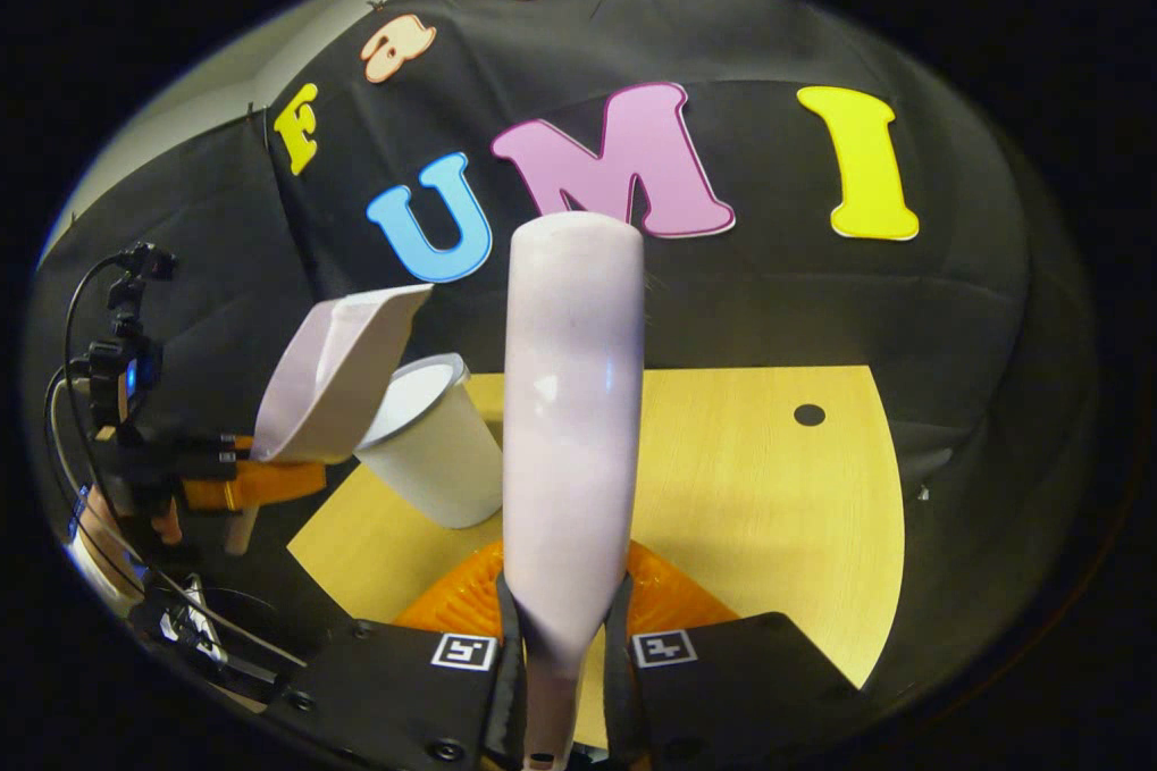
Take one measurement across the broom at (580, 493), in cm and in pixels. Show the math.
Actual span ≈ 3.6 cm
Edges: (503, 492), (632, 495)
Apparent span = √((632 - 503)² + (495 - 492)²) = 129 px
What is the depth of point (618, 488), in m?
0.09
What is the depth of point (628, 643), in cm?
6.7
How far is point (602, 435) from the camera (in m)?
0.09
